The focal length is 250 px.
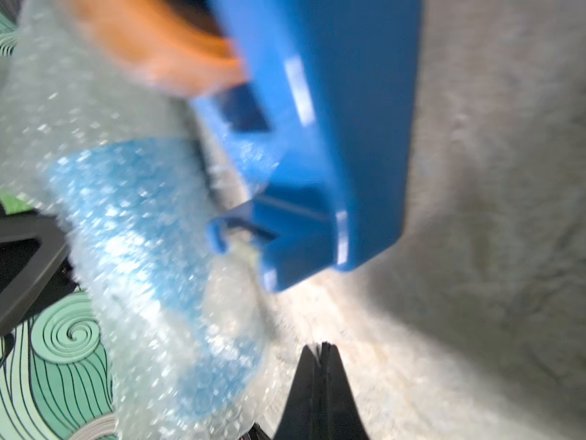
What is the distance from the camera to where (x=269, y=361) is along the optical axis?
0.630ft

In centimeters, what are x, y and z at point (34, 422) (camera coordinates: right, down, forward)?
(-53.3, 39.1, 57.6)

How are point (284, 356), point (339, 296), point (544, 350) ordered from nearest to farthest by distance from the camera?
point (544, 350)
point (339, 296)
point (284, 356)

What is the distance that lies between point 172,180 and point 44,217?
0.076 meters

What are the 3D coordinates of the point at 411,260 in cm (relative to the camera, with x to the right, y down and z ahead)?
(4.0, 1.2, 7.9)

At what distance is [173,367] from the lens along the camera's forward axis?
0.160 metres

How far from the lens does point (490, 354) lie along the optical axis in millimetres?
68

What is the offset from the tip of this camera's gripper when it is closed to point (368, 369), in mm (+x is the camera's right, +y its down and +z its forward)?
(26, 16, 19)

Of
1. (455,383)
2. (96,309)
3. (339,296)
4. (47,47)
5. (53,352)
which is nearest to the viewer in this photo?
(455,383)

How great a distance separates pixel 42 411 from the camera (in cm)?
58.5

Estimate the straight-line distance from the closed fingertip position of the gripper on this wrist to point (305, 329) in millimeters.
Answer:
54

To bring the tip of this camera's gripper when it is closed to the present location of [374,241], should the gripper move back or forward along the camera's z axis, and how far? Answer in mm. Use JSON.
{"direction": "back", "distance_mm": 24}

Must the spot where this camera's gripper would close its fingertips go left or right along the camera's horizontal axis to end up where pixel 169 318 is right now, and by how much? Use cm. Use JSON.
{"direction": "left", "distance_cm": 8.4}

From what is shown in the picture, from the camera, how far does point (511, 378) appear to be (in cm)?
6.6

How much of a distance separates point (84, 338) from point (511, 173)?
33.15 inches

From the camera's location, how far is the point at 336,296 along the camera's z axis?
115 millimetres

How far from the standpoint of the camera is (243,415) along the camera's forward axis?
18.4cm

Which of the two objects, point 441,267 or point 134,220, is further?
point 134,220

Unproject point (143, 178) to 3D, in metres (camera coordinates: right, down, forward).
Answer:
(-0.084, -0.022, 0.149)

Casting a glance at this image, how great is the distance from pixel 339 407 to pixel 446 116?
0.075 meters

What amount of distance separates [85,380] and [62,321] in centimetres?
13.7

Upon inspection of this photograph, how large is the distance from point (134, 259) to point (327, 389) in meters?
0.129

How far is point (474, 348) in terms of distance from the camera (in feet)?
0.234

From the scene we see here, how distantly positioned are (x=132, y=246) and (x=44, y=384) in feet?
2.310

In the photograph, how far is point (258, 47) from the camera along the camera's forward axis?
1.99 inches

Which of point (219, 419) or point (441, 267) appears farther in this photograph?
point (219, 419)

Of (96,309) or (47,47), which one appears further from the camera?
(96,309)
